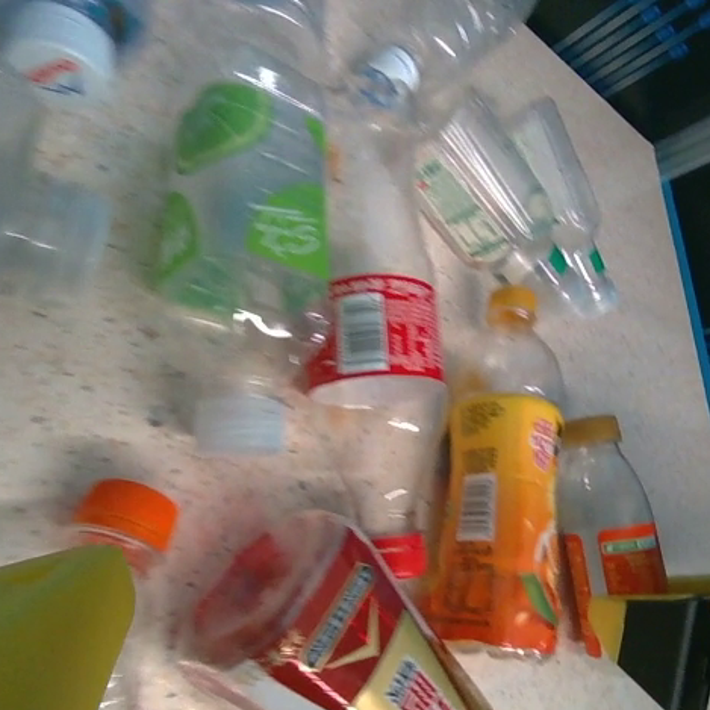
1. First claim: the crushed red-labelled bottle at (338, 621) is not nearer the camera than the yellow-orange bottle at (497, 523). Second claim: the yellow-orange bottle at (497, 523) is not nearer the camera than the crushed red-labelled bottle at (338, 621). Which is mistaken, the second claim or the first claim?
the first claim
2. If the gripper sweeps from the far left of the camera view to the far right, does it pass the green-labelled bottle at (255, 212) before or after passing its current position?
before
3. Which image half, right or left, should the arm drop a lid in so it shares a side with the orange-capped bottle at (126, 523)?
left
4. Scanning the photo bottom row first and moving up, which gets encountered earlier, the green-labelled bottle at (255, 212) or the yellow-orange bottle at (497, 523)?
the yellow-orange bottle
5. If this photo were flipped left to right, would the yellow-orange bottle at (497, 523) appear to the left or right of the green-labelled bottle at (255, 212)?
left
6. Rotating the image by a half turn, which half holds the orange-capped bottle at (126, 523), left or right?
right
